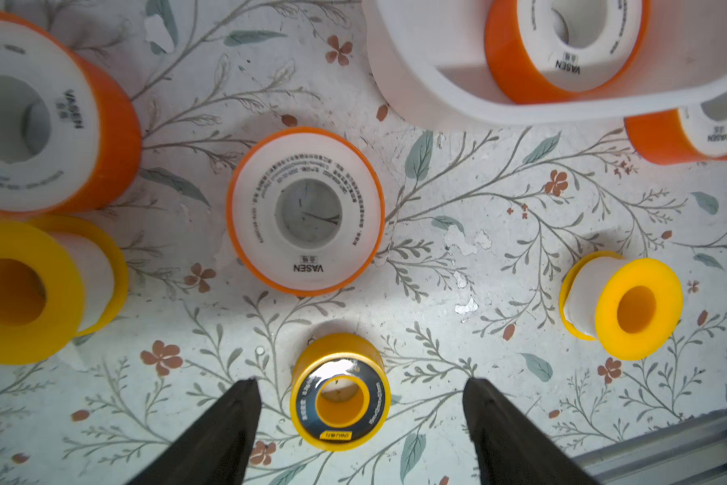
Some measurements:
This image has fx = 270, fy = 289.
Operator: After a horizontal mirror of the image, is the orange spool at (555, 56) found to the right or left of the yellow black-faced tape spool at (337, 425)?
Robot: left
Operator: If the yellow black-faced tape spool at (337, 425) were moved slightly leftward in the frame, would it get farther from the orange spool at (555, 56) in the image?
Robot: yes
